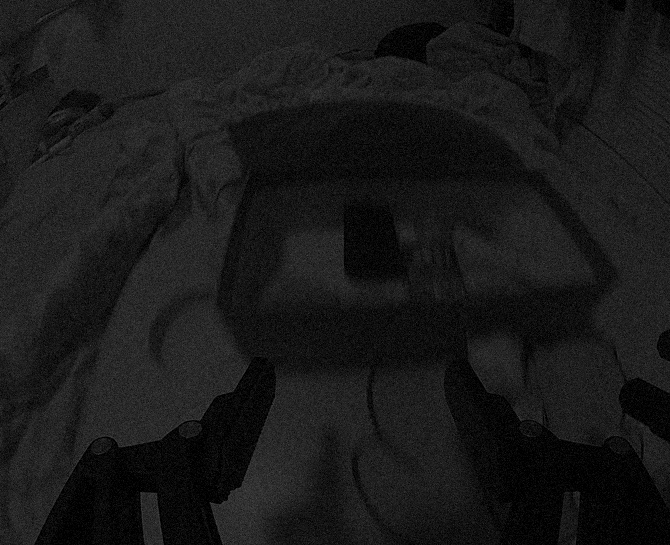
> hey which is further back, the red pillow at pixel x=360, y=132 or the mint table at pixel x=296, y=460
red pillow
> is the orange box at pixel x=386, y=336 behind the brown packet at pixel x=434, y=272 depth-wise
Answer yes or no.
no
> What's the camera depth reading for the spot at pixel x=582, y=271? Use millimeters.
188
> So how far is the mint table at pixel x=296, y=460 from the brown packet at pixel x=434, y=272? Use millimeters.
150
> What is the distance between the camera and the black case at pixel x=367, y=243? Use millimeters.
226
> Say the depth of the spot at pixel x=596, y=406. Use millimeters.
158
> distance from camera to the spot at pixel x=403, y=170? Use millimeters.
237
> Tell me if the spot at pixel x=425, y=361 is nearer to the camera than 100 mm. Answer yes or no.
no
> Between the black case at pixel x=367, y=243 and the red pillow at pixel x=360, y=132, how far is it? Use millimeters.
130
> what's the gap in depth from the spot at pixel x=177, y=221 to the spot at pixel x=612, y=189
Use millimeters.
140
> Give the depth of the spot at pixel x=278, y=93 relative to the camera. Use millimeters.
750
